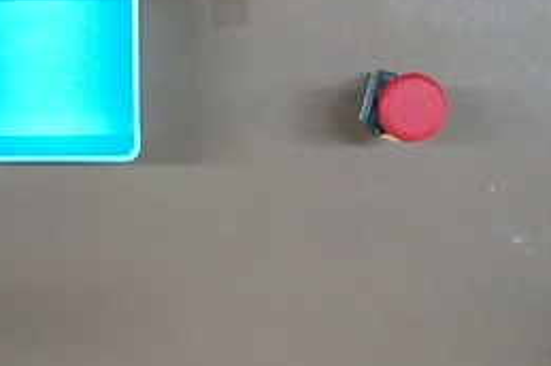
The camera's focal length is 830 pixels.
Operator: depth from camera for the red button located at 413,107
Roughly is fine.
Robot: 18 inches.
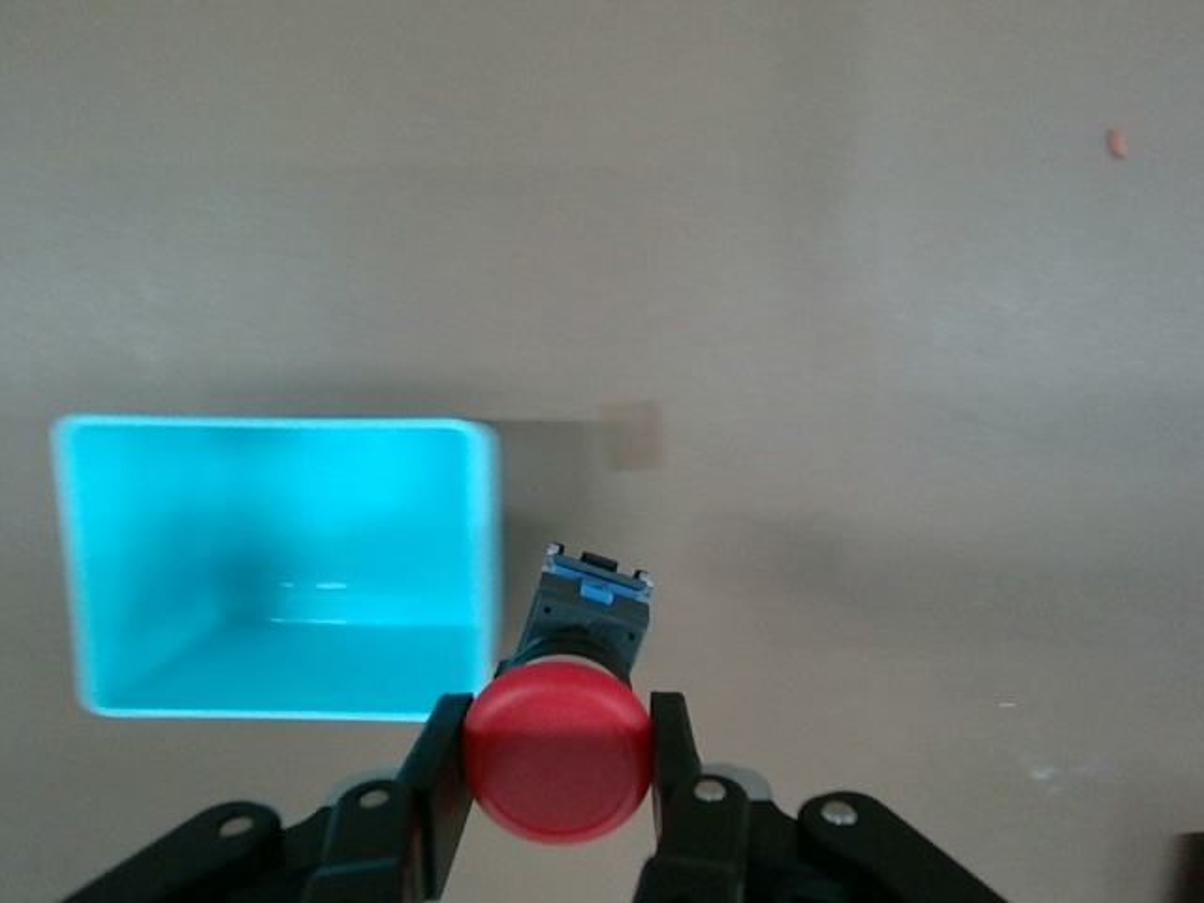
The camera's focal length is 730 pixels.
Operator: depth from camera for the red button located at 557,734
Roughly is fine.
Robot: 5 inches.
